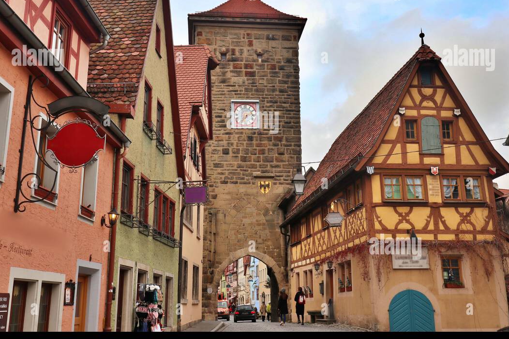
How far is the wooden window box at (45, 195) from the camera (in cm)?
782.4
